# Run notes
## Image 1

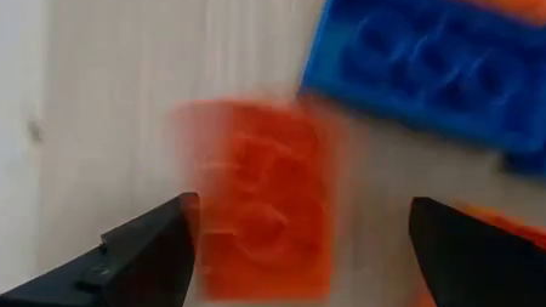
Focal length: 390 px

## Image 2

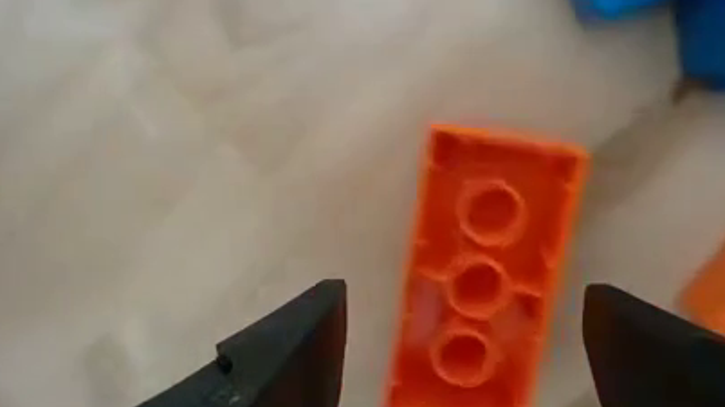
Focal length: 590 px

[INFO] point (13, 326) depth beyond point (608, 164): 3.3 centimeters
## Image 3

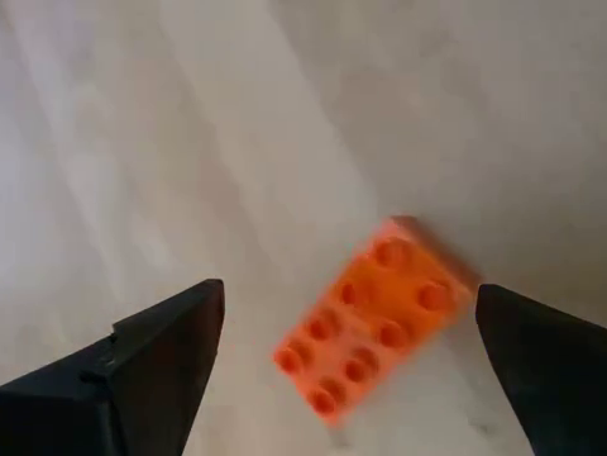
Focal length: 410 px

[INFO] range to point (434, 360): 12.9 centimeters
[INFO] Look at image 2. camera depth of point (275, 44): 13.3 centimeters
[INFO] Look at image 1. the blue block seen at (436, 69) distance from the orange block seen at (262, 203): 5.7 centimeters
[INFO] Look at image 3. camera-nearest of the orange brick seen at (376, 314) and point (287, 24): The orange brick seen at (376, 314)
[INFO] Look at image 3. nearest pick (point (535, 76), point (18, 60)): Point (535, 76)
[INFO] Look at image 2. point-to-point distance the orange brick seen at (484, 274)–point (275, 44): 6.9 centimeters
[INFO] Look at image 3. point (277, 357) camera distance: 14.6 centimeters
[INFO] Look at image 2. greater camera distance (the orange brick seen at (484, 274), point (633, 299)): The orange brick seen at (484, 274)
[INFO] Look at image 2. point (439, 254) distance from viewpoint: 11.9 centimeters
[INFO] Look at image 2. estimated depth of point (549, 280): 11.3 centimeters
